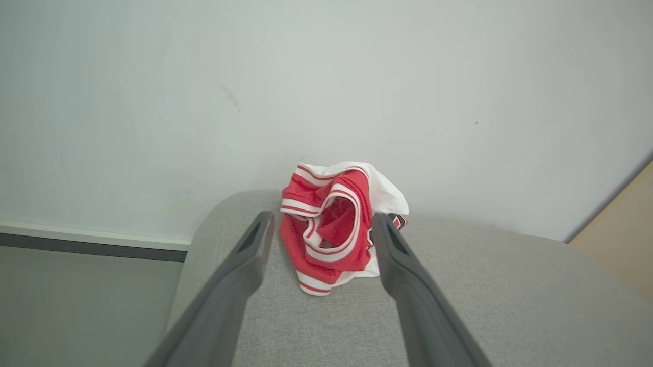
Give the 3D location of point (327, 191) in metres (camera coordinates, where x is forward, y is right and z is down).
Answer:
(0.262, 0.002, -0.012)

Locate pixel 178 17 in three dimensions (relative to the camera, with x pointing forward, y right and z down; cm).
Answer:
(35.3, -21.7, -27.4)

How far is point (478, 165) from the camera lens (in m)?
0.634

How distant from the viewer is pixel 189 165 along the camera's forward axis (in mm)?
488

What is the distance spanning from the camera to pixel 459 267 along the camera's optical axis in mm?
361

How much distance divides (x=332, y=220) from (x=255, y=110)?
0.300m

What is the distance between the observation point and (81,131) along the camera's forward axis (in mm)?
410

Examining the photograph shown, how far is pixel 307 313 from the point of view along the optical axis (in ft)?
0.768

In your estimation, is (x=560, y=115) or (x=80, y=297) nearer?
(x=80, y=297)

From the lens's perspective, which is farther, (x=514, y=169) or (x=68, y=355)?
(x=514, y=169)

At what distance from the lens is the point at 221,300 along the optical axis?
68 millimetres

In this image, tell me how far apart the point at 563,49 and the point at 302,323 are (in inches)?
28.66

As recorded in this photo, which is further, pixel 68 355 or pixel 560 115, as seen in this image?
pixel 560 115

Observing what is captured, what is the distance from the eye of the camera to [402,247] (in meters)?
0.086

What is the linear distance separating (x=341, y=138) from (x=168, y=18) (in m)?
0.342

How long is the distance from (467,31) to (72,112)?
0.702 meters

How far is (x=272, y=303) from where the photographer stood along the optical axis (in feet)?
0.777
